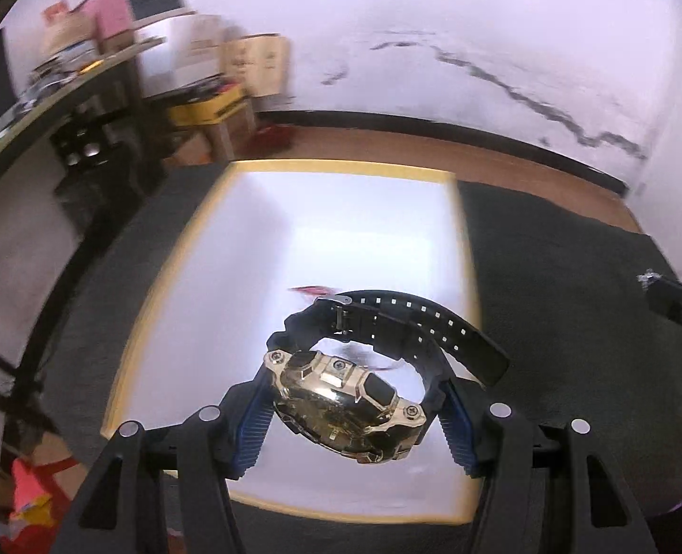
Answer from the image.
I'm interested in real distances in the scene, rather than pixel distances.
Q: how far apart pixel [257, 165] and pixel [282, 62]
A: 132.2 cm
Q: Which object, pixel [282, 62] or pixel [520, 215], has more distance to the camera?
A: pixel [282, 62]
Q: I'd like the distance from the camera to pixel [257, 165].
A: 30.7 cm
